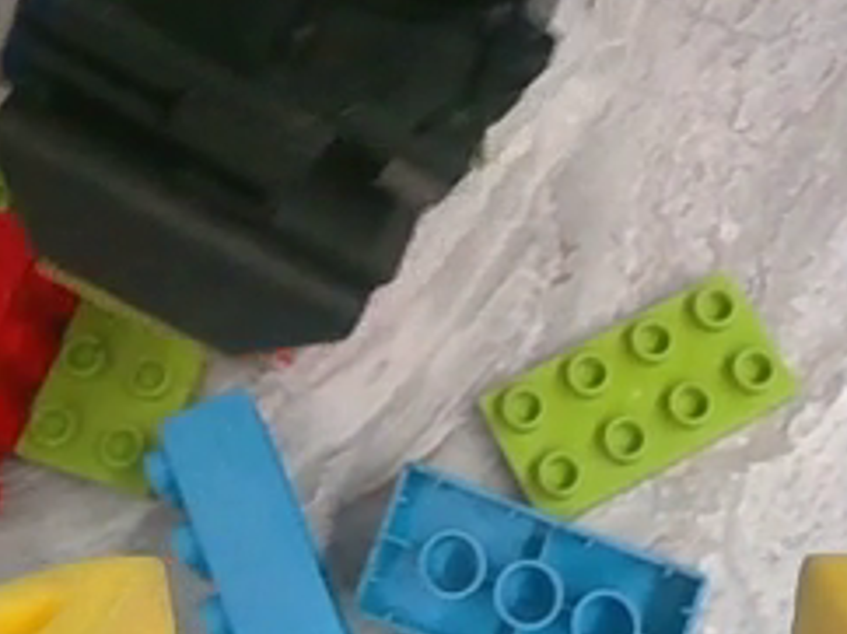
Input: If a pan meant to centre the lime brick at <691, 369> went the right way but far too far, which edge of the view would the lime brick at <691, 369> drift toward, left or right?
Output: left
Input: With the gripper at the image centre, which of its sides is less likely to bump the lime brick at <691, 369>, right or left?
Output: left
